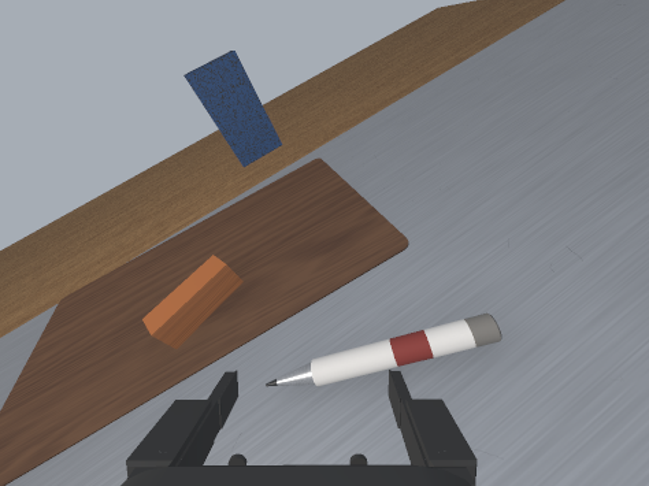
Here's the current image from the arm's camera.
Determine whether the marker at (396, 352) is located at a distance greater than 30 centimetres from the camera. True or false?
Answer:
false
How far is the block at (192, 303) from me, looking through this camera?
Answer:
23.4 centimetres
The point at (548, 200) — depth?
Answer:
20.2 centimetres
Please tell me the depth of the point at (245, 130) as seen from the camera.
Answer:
253.5 centimetres
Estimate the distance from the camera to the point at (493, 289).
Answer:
17.2 centimetres
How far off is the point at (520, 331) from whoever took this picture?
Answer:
15.0 centimetres
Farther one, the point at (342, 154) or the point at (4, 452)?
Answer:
the point at (342, 154)
